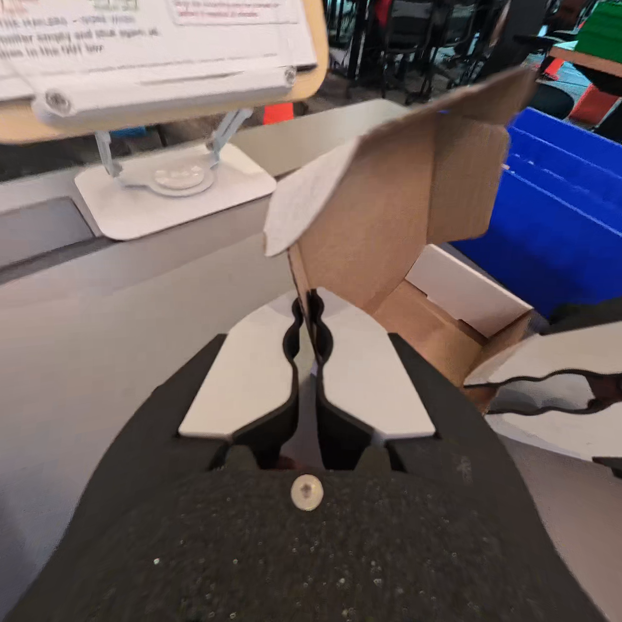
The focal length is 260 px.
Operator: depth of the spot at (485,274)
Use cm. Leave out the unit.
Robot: 31.5
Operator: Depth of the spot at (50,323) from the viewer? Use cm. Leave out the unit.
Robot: 22.4
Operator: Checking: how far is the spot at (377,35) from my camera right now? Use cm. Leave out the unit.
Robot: 221.7
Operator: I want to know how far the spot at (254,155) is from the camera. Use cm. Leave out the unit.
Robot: 42.3
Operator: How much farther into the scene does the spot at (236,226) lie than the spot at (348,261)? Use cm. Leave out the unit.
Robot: 14.9
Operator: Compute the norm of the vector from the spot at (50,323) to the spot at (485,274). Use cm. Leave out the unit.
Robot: 44.7
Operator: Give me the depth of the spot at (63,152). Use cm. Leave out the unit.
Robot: 149.1
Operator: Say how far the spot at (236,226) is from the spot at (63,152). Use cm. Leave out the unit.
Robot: 194.1
